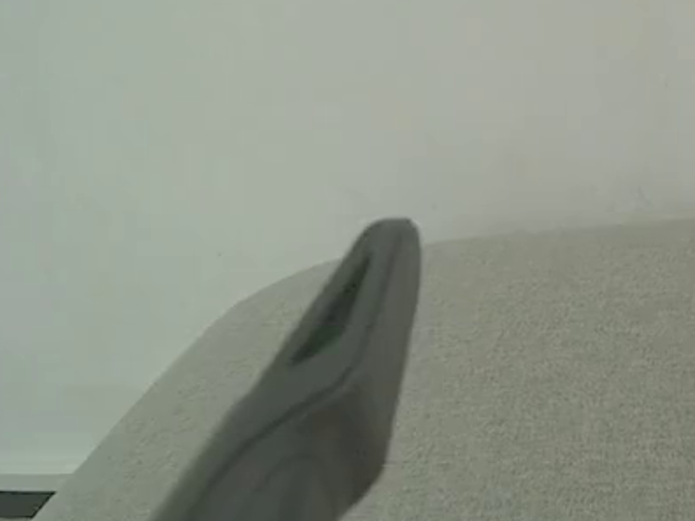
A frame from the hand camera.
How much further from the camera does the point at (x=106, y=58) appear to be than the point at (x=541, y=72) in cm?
11.4 centimetres

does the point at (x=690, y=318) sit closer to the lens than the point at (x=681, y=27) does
yes

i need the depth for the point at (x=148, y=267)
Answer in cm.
77.3 centimetres

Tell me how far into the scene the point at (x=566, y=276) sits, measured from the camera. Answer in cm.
42.2 centimetres

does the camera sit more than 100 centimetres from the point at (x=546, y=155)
no

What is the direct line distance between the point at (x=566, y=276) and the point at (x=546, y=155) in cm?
19.0 centimetres

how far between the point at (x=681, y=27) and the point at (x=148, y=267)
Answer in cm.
47.0 centimetres

